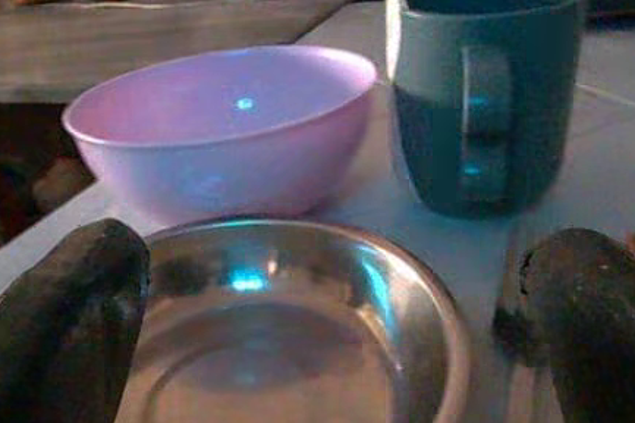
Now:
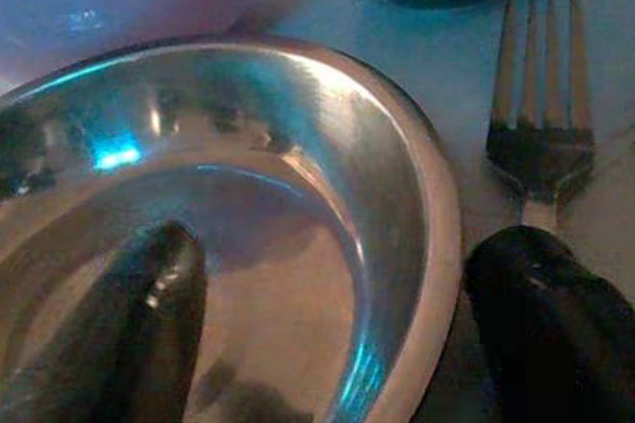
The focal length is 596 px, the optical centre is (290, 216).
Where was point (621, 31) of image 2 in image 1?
hidden
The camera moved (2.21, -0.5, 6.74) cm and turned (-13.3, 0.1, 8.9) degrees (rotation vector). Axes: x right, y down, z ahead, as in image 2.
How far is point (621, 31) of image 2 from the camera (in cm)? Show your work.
Same point in image 1: hidden, so can't triangulate
Depth by eye ≈ 15.7 cm
